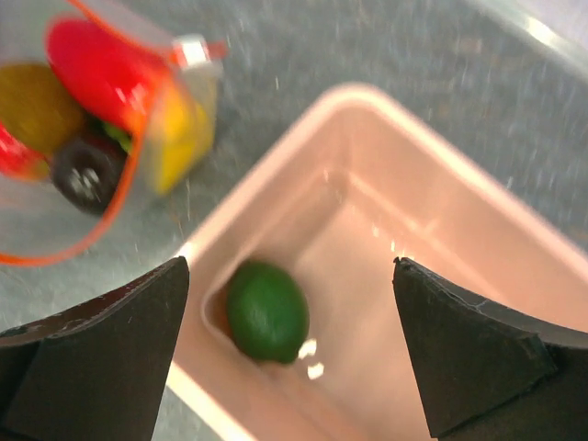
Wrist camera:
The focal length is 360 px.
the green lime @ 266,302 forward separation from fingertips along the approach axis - 0.04 m
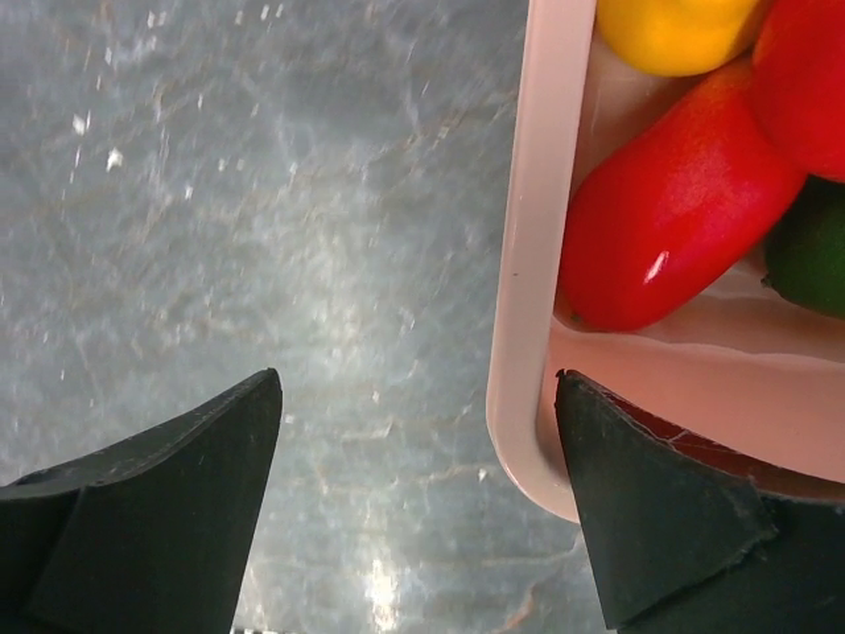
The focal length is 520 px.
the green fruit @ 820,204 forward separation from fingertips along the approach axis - 0.05 m
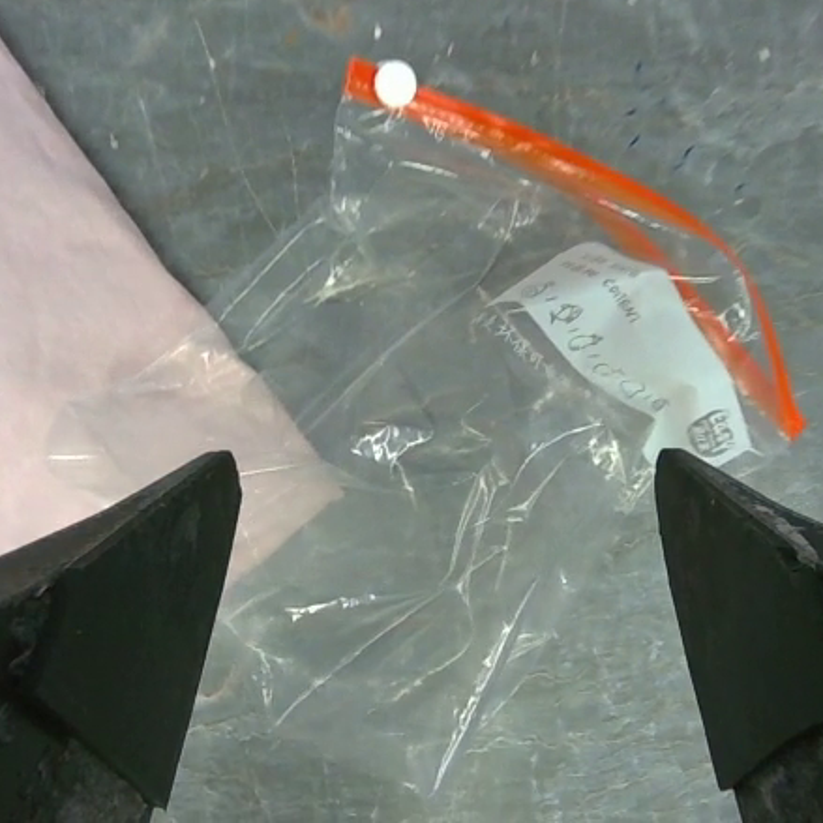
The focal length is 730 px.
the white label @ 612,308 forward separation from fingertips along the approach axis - 0.12 m
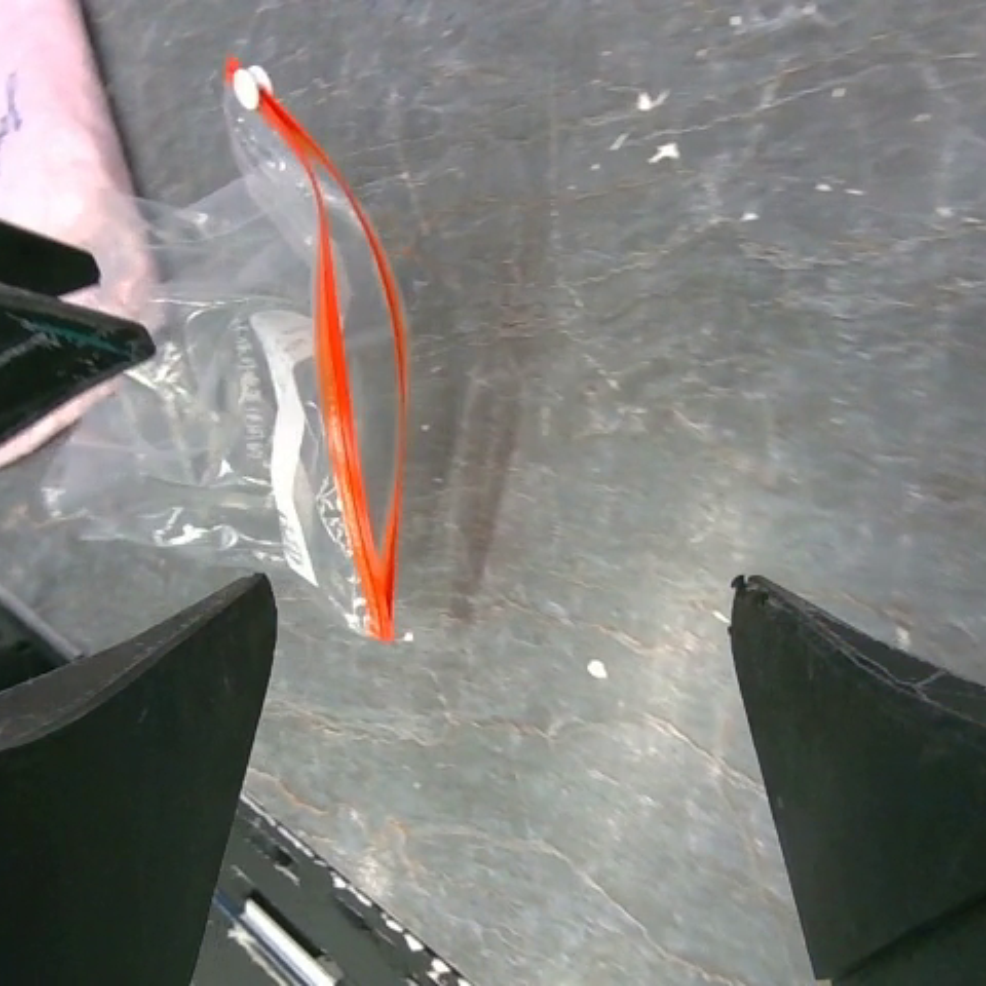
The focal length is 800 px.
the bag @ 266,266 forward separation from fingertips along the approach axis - 0.30 m
